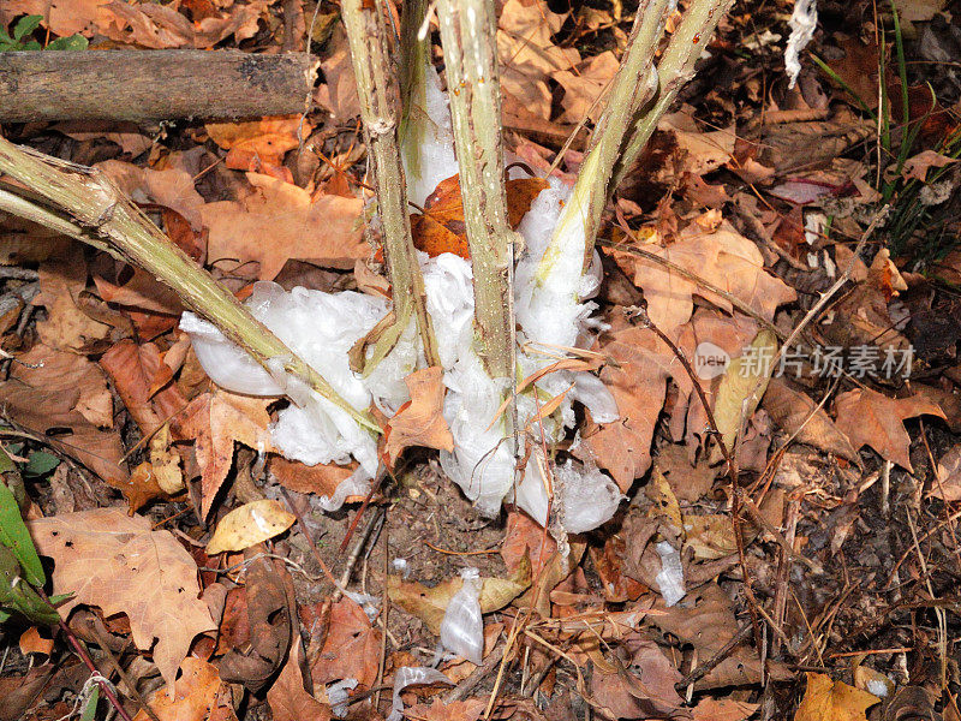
How far is the white ice crystal @ (458, 356) from where the picture was taken, in cm?
Answer: 39.0 cm
check: width of the white ice crystal @ (458, 356) < 25 cm? Write 1 for yes and 0 for no.
Answer: 1
I need the width of the orange leaf @ (221, 435). In cm, please.
Answer: 5.9 cm
Let me know the depth of the curled dry leaf @ (126, 578). In cm, please.
Answer: 38.9 cm
At what distance from the camera does the orange leaf @ (221, 435) appear, in cm?
Answer: 41.3 cm
